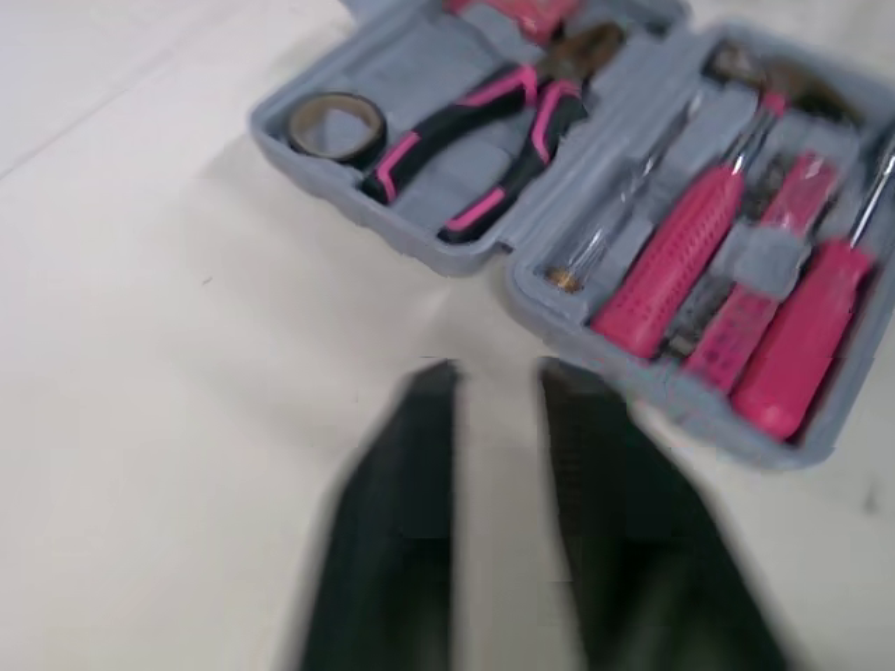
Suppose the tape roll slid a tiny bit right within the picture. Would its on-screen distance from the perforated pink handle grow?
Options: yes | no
no
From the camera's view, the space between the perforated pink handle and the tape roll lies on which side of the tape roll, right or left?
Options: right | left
right
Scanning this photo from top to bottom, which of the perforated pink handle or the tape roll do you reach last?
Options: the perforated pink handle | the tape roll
the perforated pink handle
